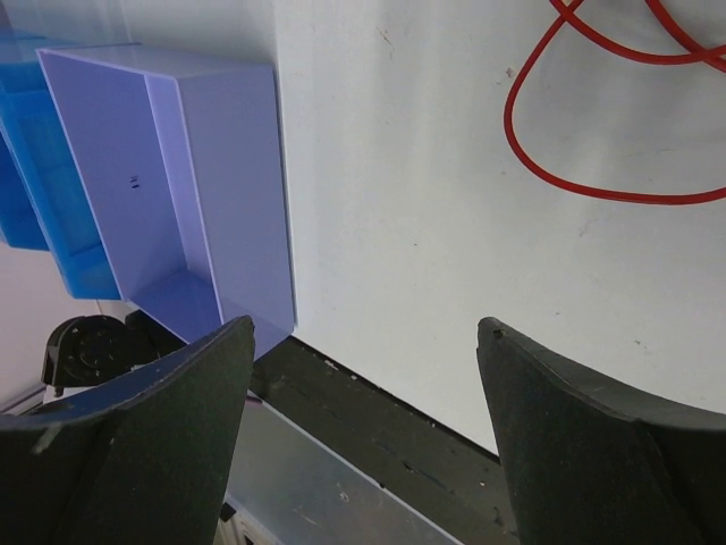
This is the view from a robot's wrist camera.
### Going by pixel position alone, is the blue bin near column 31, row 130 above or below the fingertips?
above

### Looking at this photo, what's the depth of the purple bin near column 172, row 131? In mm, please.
381

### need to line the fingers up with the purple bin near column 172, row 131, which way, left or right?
left

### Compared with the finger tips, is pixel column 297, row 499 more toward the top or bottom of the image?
bottom

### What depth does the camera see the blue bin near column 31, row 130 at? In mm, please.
328

